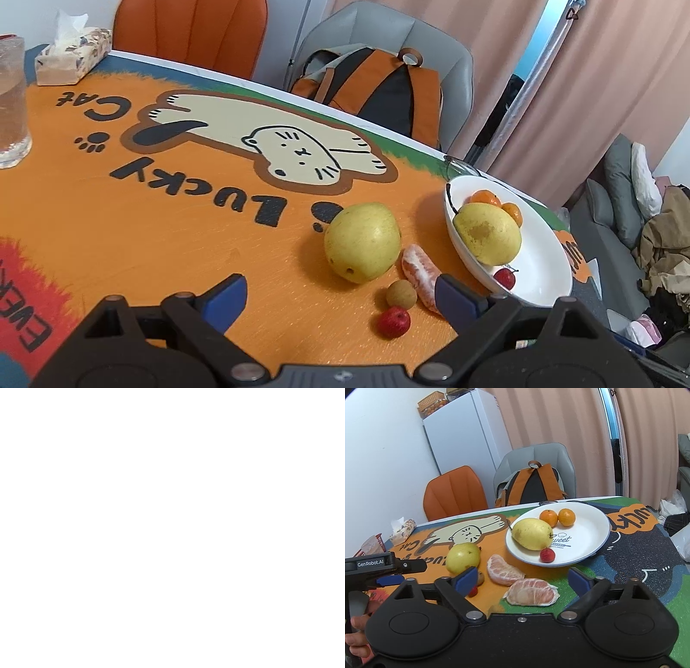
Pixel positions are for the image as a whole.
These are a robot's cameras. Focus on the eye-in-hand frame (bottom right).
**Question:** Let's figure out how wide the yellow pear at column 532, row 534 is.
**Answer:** around 0.081 m

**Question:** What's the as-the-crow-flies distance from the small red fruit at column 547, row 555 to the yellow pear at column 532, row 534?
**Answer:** around 0.046 m

